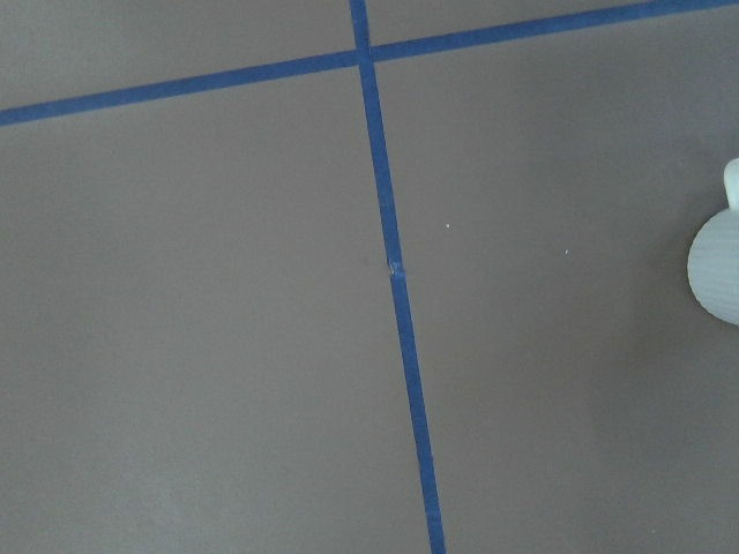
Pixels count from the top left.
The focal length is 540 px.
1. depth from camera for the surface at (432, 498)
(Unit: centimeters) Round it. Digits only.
36
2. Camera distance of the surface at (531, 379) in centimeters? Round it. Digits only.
36
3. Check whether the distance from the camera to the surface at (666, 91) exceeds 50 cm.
no
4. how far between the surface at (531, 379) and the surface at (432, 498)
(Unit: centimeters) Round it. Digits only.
10
